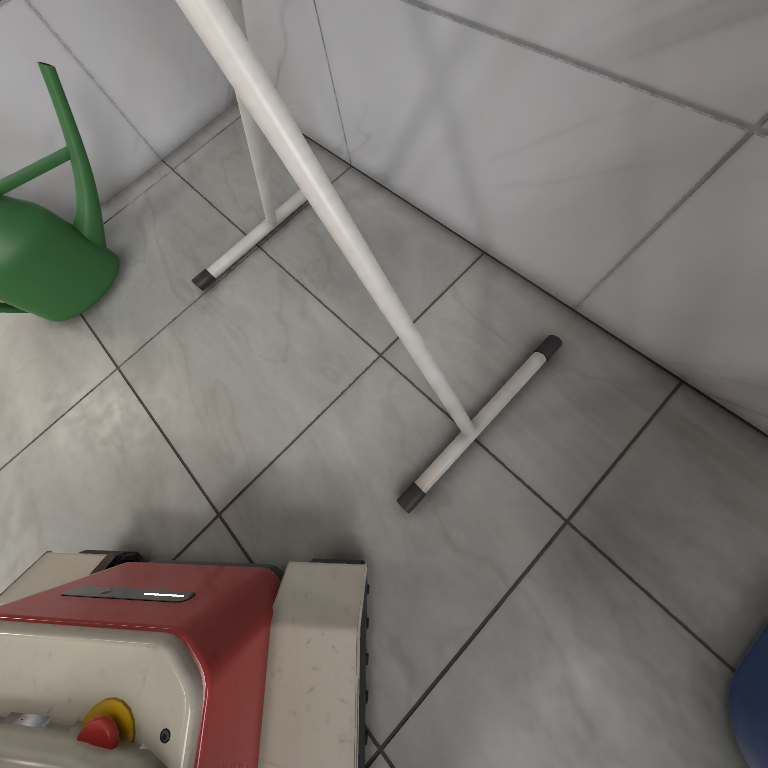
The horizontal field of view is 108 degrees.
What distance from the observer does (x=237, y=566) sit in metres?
0.37

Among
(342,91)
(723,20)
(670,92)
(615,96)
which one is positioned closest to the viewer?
(723,20)

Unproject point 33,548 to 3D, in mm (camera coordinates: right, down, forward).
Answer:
(-639, 300, 503)

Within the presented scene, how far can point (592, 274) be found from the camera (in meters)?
0.43

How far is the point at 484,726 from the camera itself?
0.36 meters

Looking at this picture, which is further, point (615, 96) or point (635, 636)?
point (635, 636)

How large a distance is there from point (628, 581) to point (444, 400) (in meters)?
0.36

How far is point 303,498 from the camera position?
0.47 meters

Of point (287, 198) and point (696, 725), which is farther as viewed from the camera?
point (287, 198)

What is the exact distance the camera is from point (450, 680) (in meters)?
0.38

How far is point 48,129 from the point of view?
60.3 cm

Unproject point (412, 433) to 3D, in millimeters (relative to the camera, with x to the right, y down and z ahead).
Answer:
(49, 86, 478)

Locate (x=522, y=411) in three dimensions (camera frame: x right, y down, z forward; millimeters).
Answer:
(234, 46, 466)

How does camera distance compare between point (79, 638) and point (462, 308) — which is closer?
point (79, 638)

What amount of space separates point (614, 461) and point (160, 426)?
804 mm

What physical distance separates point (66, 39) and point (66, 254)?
420mm

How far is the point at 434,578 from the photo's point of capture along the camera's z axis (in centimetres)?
41.5

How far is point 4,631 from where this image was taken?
0.24 m

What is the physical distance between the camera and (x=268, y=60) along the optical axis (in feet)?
2.00

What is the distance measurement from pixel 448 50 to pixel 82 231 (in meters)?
0.78

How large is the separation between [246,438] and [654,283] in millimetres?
678

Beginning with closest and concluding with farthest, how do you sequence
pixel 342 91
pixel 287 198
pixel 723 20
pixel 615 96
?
1. pixel 723 20
2. pixel 615 96
3. pixel 342 91
4. pixel 287 198

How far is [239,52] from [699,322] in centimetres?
55.5
